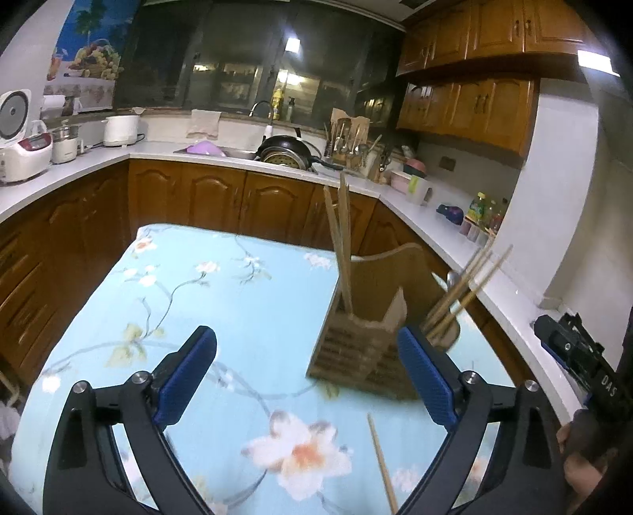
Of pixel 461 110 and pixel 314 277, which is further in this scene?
pixel 461 110

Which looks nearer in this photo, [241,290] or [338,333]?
[338,333]

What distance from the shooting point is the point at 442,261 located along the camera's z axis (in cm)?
71.9

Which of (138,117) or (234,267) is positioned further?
(138,117)

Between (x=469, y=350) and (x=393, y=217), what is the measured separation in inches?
31.66

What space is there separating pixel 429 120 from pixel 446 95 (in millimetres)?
225

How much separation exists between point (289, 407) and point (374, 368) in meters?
0.108

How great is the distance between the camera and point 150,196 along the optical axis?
1135 mm

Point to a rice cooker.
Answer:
(20, 138)

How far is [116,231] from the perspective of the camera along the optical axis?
3.490 ft

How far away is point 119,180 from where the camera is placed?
0.979 meters

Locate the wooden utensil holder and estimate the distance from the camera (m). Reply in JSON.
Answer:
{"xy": [355, 349], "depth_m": 0.249}

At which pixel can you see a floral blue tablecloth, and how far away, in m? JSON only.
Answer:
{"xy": [221, 301], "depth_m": 0.366}

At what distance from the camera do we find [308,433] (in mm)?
219

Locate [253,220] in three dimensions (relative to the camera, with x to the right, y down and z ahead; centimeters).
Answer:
(-27.4, -21.5, 128.0)

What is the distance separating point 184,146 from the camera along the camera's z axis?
1314mm

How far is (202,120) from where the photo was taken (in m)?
1.402

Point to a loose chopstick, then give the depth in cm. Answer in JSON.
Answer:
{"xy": [382, 464], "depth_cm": 19.1}

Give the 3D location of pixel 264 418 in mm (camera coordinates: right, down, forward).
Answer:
(-44, 172, 224)

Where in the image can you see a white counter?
(98,164)

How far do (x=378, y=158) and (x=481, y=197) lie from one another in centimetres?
76.8

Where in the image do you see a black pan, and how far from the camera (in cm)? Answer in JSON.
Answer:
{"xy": [283, 141], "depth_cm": 121.8}

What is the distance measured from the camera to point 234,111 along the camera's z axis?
5.009 feet
